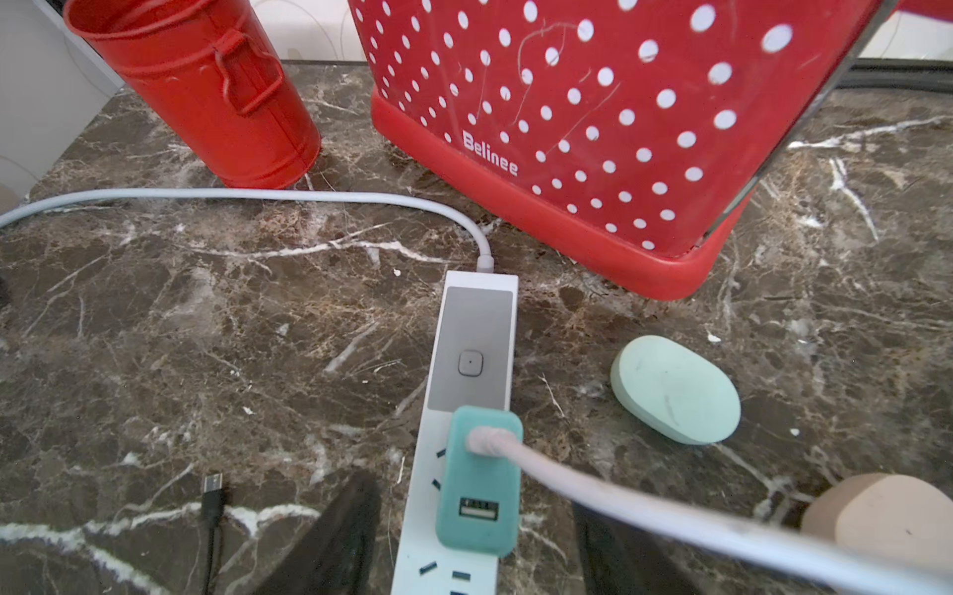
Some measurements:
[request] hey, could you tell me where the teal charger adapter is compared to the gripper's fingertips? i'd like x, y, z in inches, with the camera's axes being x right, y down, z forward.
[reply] (0.0, 0.6, 0.5)
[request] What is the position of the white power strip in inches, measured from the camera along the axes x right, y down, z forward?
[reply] (-0.7, 4.2, 5.5)
